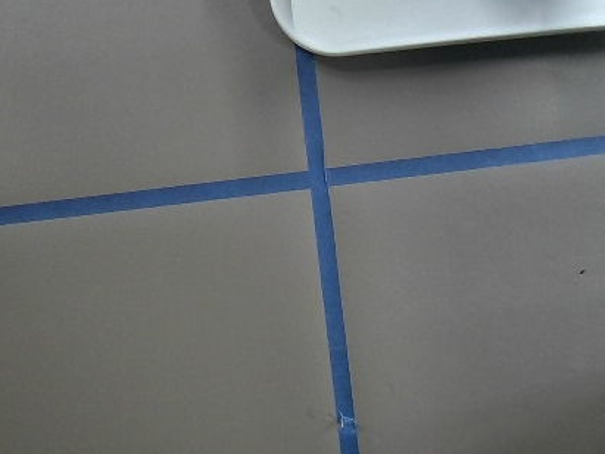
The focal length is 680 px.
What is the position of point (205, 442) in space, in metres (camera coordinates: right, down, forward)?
(-0.053, 0.118, 0.367)

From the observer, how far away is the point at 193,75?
374mm

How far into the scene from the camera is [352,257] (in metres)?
0.373

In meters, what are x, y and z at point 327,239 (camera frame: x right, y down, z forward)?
(0.014, 0.007, 0.373)

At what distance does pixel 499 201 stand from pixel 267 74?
0.470 ft

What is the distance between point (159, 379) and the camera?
368mm

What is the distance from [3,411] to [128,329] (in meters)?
0.082

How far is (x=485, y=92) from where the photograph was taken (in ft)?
1.240

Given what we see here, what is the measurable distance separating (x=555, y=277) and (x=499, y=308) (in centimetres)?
3.5

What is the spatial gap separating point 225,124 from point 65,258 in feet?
0.373

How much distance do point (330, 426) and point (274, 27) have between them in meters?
0.218

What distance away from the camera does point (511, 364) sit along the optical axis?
1.224 feet

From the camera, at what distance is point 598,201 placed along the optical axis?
378 millimetres

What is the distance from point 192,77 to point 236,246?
0.095 metres

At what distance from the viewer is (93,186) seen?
1.217 feet

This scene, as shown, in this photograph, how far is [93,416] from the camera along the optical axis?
1.200 feet

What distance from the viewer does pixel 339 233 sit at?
1.224ft

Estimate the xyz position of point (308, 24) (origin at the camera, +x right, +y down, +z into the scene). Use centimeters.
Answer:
(0.3, -10.8, 37.2)
